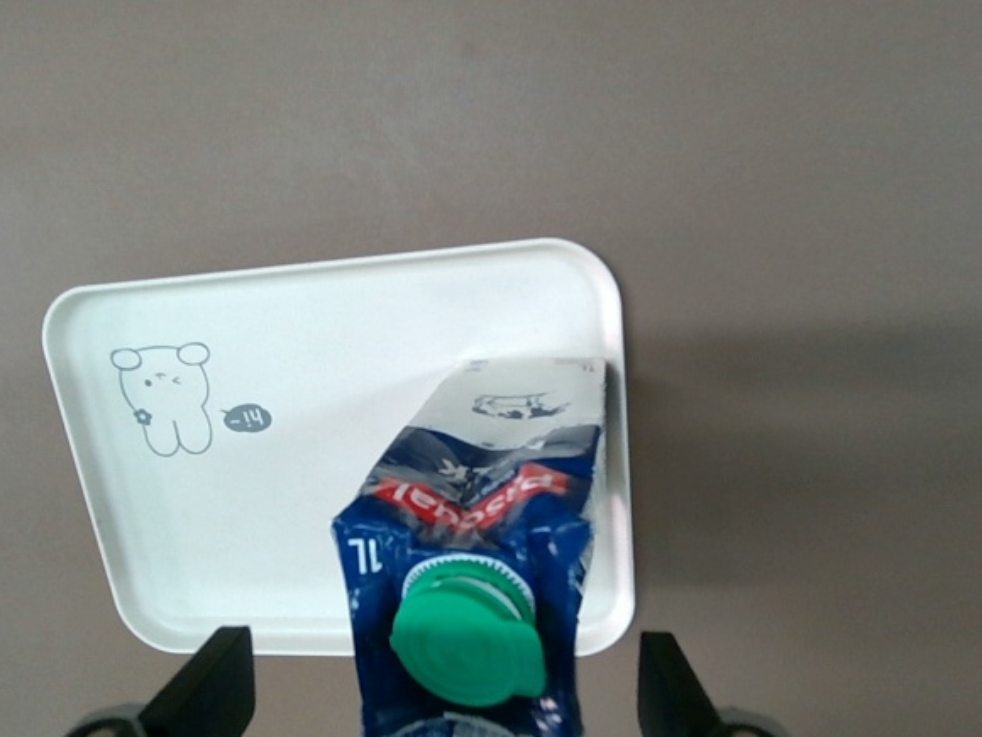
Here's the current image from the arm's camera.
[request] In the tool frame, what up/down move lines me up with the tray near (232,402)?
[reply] 4.2 centimeters up
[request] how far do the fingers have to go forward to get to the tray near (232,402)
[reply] approx. 19.2 centimeters
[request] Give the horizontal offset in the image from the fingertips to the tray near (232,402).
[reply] 12.7 centimeters to the left
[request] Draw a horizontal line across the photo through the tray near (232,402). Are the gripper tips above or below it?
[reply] below
